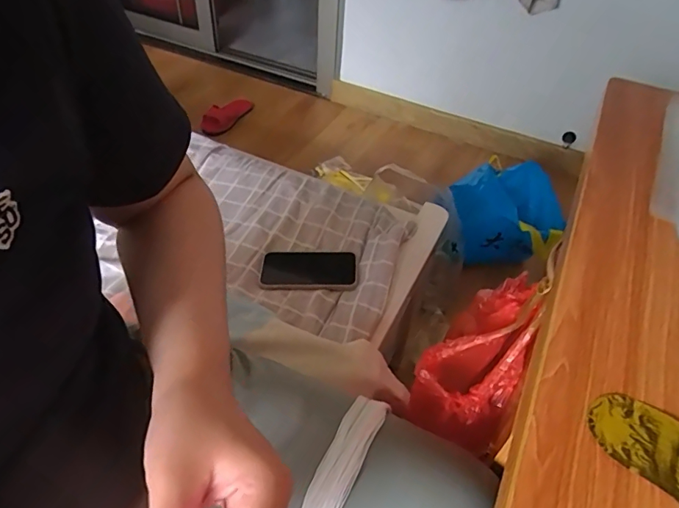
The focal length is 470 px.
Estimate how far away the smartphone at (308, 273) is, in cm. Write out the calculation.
Edges: (260, 271), (356, 271)
Real size parallel to the image plane ~ 14.7 cm
Size in the image = 356 - 260 = 96 px
Depth = focal length * real size / size in the image = 470 * 14.7 / 96 = 72.0 cm
